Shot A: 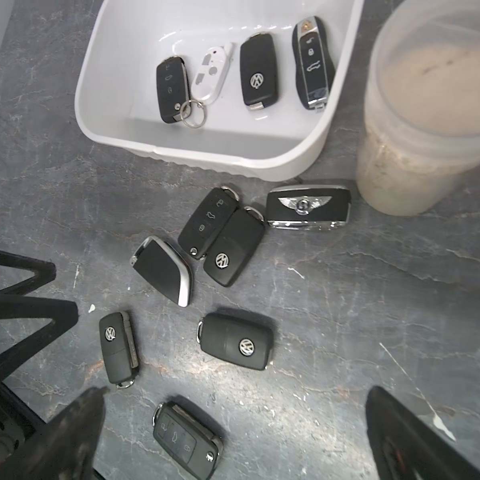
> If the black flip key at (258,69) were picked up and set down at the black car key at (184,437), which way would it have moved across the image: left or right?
Left.
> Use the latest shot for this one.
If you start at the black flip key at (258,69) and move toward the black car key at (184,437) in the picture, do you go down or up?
Down.
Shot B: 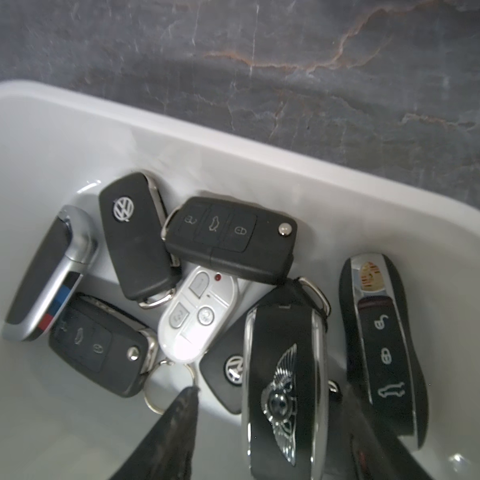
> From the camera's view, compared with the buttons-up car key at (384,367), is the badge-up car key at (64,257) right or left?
Left.
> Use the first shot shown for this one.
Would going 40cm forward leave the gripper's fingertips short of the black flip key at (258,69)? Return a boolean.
False
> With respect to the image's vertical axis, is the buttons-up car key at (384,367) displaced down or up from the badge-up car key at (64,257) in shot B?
Down.
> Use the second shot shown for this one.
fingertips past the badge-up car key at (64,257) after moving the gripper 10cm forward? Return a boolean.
True
